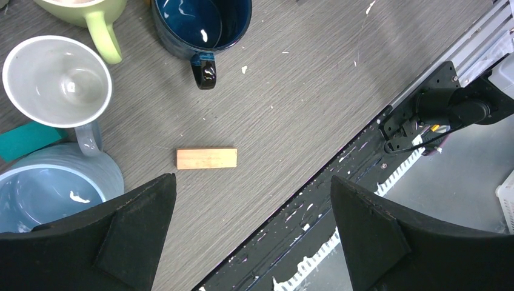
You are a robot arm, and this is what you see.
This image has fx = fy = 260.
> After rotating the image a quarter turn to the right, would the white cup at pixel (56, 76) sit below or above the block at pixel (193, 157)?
above
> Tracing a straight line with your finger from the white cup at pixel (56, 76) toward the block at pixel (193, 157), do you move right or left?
right
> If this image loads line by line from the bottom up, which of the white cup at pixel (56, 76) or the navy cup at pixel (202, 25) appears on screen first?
the white cup
